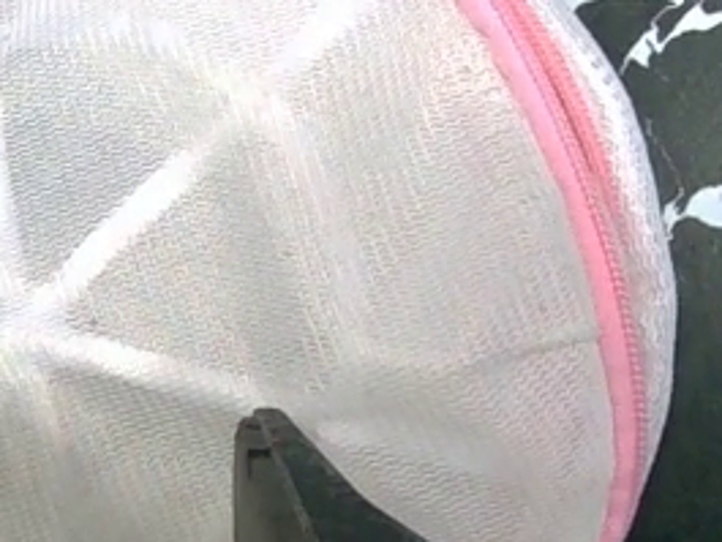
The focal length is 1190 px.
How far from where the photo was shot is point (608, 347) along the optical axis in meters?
0.147

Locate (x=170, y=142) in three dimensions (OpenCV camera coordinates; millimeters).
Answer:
(-25, -17, 153)

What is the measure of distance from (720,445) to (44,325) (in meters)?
0.094

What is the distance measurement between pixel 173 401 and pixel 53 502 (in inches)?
0.88

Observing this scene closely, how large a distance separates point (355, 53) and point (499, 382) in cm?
4.4

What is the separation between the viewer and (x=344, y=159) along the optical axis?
0.491 ft

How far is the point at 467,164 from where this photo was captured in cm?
14.8

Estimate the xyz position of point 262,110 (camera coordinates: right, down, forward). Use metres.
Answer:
(-0.013, -0.020, 0.151)

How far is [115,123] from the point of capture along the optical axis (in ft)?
0.509

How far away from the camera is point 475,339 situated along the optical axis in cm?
14.7

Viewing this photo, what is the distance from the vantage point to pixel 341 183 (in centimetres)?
14.9

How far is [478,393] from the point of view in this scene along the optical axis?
148 millimetres

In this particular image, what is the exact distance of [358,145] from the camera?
0.490 ft

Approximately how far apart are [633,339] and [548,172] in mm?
22

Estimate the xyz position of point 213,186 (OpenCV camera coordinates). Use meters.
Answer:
(-0.019, -0.011, 0.152)

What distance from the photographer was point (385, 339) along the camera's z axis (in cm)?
14.8

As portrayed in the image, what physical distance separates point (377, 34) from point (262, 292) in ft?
0.116
